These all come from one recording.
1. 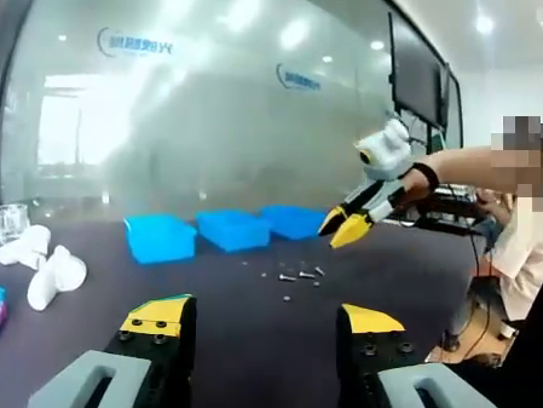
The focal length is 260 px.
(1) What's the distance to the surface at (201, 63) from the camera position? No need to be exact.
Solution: 699 mm
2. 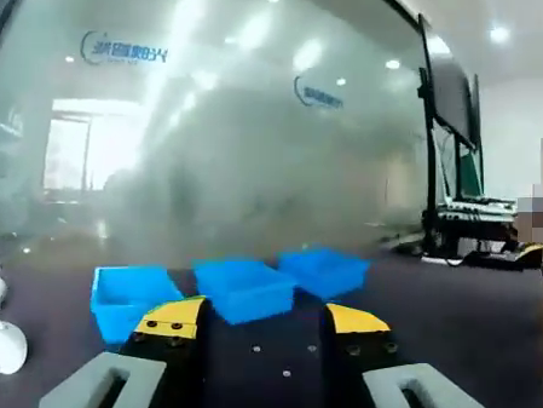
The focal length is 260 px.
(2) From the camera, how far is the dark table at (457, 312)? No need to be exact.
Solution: 298 mm
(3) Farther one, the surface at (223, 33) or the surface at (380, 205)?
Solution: the surface at (380, 205)
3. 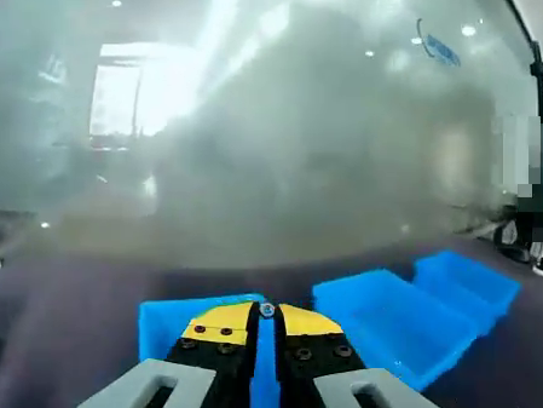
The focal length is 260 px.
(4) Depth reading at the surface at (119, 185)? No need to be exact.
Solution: 313 mm
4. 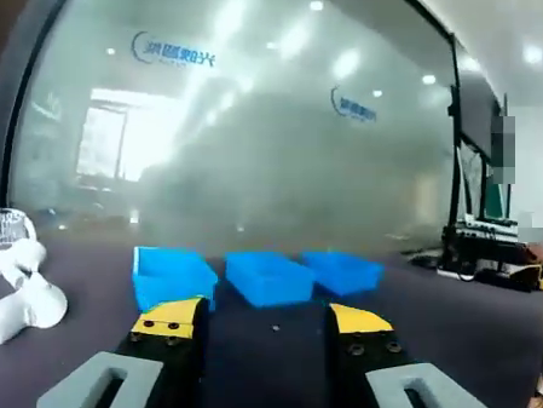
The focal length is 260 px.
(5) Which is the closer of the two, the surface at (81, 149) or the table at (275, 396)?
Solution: the table at (275, 396)
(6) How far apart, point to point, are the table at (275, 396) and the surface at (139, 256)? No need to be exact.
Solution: 337 mm
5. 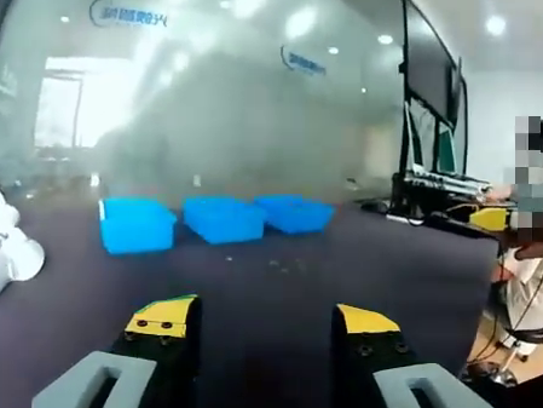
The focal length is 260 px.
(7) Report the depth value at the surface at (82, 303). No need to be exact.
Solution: 193 mm
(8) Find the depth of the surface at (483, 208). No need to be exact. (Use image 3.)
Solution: 801 mm
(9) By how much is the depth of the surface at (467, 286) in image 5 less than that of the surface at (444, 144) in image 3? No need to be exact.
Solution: 279 mm
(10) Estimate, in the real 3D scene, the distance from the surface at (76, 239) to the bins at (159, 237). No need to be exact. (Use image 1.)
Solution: 283 mm
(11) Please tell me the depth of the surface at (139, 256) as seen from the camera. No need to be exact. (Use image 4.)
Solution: 407 mm
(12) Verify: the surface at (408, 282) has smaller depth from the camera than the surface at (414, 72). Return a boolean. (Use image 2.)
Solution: true
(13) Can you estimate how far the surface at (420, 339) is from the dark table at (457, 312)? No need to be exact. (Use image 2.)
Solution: 111 mm
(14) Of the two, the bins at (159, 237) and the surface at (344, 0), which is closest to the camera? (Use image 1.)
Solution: the bins at (159, 237)
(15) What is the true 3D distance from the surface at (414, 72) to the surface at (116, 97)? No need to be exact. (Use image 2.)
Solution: 1634 mm
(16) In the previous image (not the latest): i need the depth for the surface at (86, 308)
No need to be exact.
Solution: 253 mm
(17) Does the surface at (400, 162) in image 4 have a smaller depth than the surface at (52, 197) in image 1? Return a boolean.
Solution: false
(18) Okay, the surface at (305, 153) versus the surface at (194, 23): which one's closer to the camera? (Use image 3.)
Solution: the surface at (194, 23)
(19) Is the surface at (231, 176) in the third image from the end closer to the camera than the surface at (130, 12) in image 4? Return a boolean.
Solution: true
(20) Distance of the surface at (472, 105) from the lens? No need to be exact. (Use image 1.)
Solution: 2974 mm
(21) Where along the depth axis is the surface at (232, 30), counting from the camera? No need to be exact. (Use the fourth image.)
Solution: 616 mm
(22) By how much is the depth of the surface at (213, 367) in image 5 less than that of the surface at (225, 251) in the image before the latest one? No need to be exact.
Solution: 520 mm
